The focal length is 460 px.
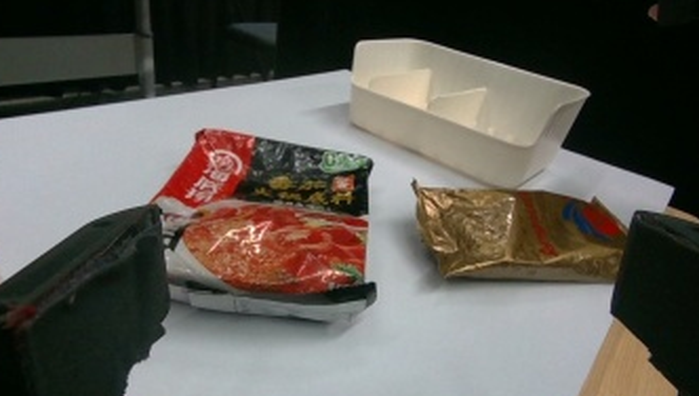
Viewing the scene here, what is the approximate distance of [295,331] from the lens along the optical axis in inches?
9.73

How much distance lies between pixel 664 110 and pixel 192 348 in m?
0.796

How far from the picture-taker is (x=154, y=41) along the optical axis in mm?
2379

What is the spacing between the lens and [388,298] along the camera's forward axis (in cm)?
28.4

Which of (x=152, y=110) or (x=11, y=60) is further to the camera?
(x=11, y=60)

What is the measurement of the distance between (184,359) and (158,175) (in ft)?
0.635

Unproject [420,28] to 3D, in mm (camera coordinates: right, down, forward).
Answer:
(174, -420, 1142)

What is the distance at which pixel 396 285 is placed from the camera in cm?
29.6

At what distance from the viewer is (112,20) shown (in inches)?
78.32

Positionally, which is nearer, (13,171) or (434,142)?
(13,171)

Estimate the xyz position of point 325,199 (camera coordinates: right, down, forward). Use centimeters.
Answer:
(-1.8, 0.1, 34.2)

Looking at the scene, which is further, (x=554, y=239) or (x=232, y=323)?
(x=554, y=239)

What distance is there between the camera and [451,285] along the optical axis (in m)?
0.305

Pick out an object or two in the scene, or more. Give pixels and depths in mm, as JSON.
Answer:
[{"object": "noodle pack", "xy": [270, 226], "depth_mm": 262}]

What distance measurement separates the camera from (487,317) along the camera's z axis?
283 mm

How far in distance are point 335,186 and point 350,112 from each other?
0.198m

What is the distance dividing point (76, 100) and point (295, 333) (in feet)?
7.334

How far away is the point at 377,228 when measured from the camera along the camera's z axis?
35.3cm
